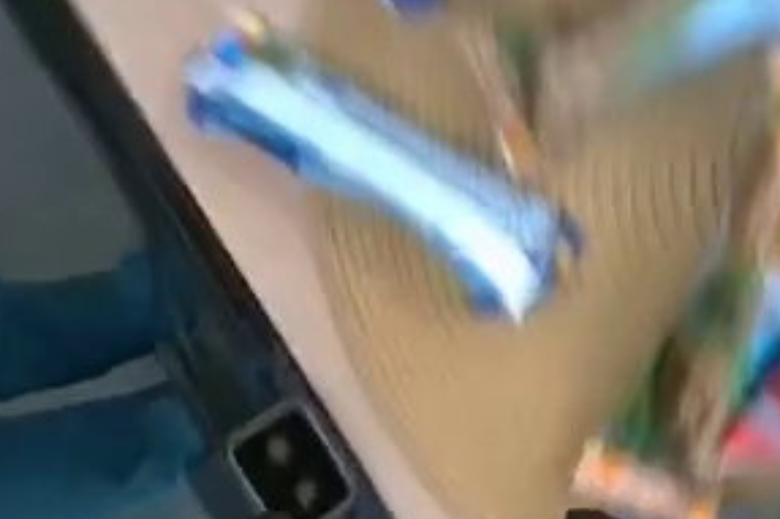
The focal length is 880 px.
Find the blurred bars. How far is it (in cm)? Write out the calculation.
Location: (384, 161)
Edge pixels: (201, 54), (554, 280)
Apparent size = √((554 - 201)² + (280 - 54)²) = 419 px
Actual size ≈ 12.8 cm
Distance from the camera = focal length × actual size / apparent size = 880 × 12.8 / 419 = 26.9 cm
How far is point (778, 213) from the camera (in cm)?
20.7
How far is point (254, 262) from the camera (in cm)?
32.2
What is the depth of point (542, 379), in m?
0.280
